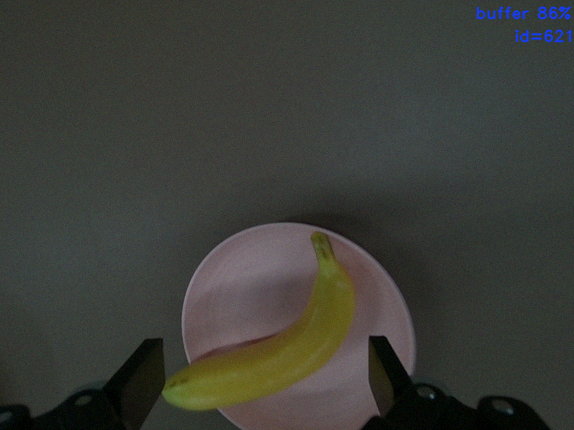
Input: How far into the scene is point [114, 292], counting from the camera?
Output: About 35.7 cm
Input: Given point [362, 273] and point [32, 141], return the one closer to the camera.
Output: Point [362, 273]
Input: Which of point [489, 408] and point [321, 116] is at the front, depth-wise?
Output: Point [489, 408]
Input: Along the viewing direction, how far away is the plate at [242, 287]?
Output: About 31.2 cm
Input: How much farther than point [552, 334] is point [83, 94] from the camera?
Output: About 7.9 cm
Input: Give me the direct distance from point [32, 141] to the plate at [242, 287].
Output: About 27.3 cm
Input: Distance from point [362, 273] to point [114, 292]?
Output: About 25.5 cm
